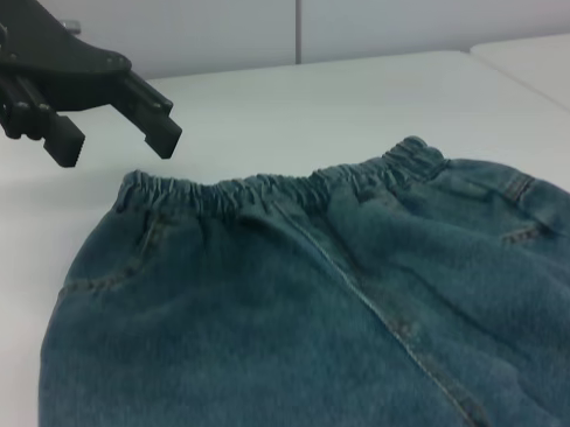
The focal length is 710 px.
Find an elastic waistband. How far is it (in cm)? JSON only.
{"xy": [411, 160], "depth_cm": 53.1}
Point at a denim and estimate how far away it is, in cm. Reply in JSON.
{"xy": [411, 294], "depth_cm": 40.4}
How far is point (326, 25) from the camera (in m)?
0.83
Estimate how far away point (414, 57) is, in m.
0.84
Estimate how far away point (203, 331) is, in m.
0.39
